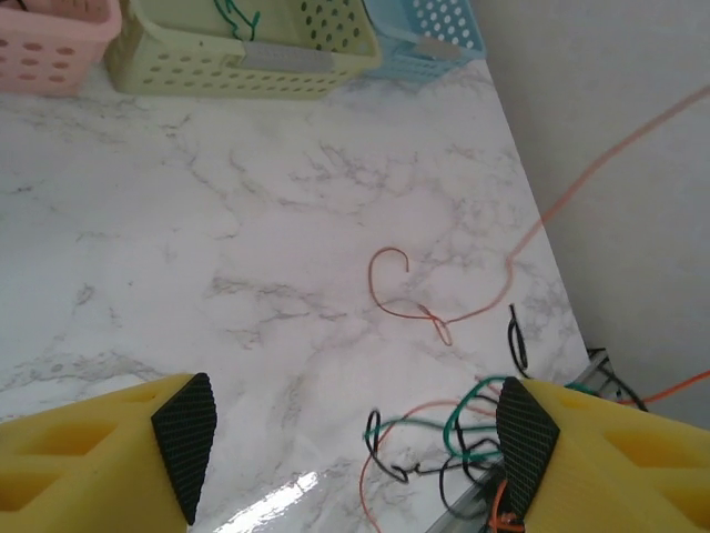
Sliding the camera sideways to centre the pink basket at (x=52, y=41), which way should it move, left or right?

Left.

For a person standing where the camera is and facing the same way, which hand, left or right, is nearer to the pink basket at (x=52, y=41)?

Left.

